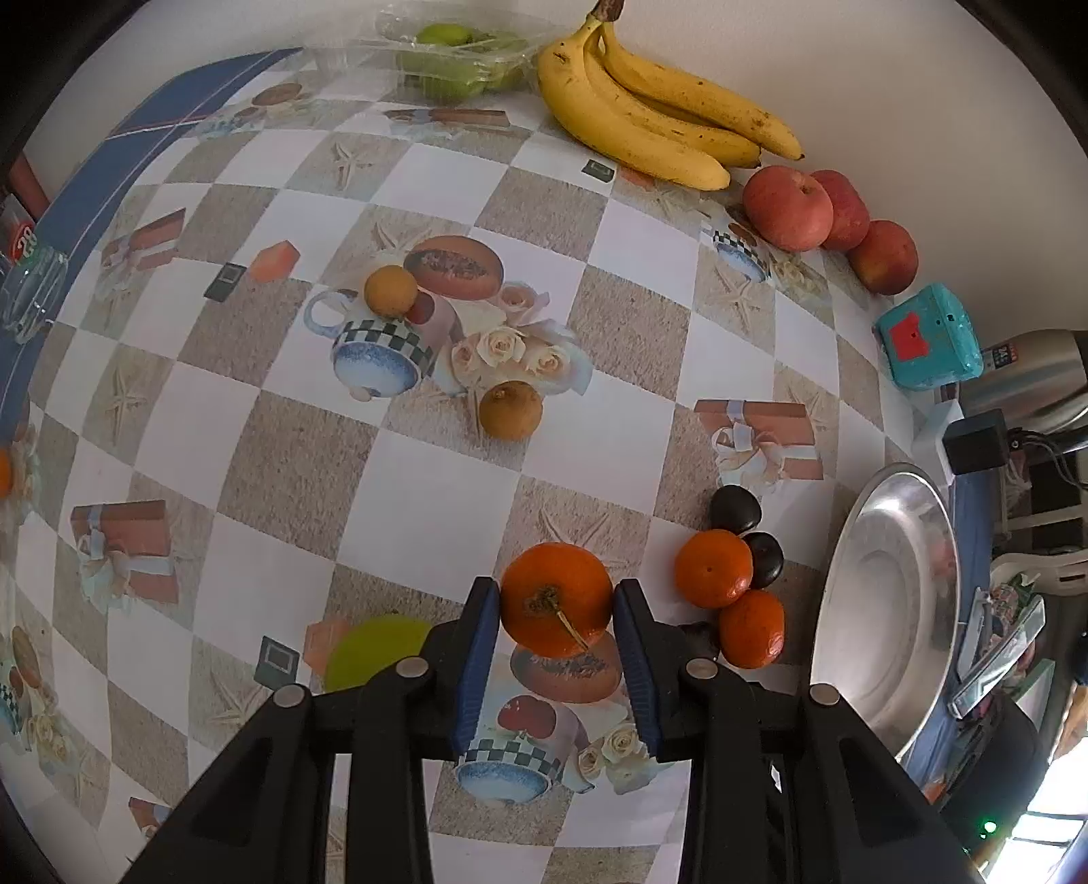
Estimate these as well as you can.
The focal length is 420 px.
[request] To crop the small brown fruit at <511, 409> out of the photo while keeping the orange at <712, 569>, which edge should you trim from: top or bottom?
[reply] Top
[request] Which way should I push the orange at <712, 569> to get it farther from the green fruit at <383, 640>: left or right, from the camera's view?
[reply] Right
[request] In image coordinates where y increases downward, which object has the smaller y value: the green fruit at <383, 640> or the small brown fruit at <511, 409>?
[reply] The small brown fruit
